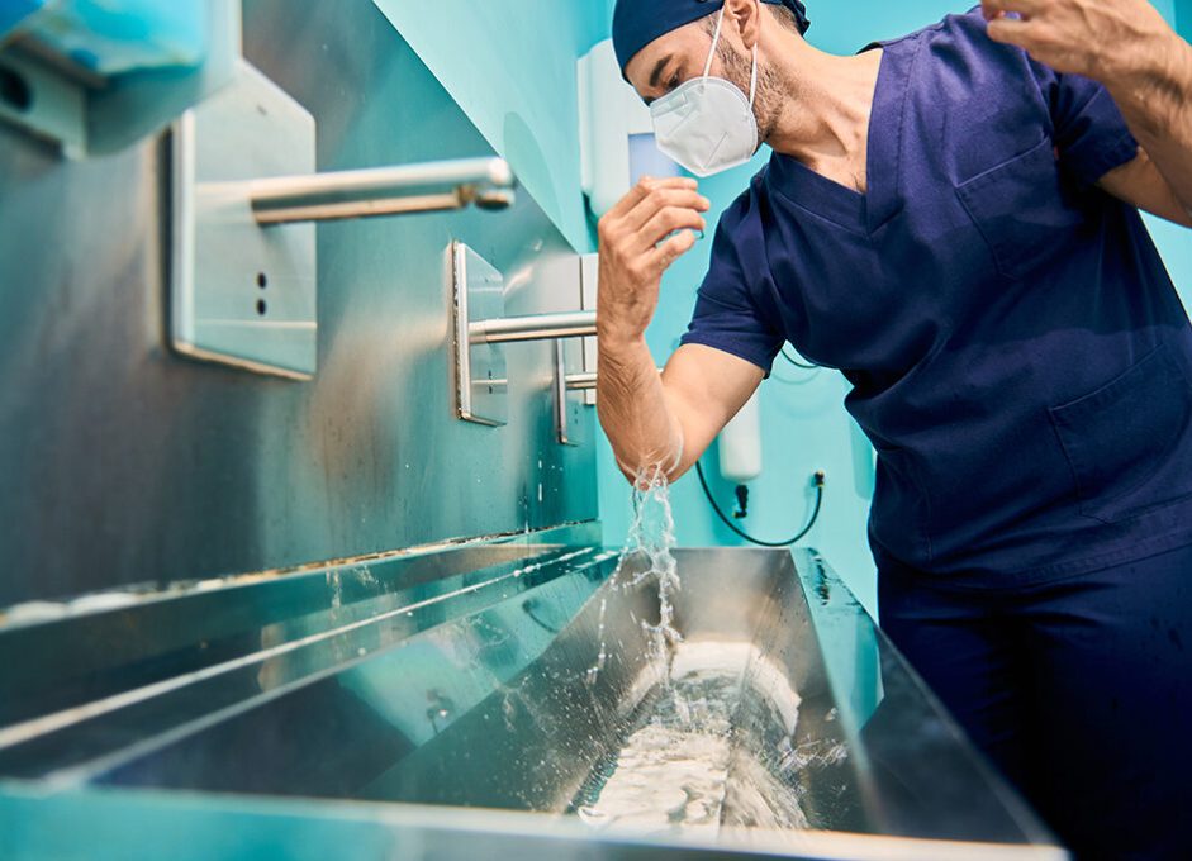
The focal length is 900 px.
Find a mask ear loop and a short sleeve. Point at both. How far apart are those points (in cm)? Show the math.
Mask ear loop: pixel (715, 42), depth ≈ 96.7 cm
Short sleeve: pixel (735, 294), depth ≈ 107.6 cm
Difference across the image ≈ 25.7 cm
Depth difference = 107.6 - 96.7 = 10.9 cm
Distance = √(difference across the image² + depth difference²) = √(25.7² + 10.9²) = 27.9 cm
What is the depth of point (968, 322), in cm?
89.0
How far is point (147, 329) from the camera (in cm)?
55.0
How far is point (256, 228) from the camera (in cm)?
60.0
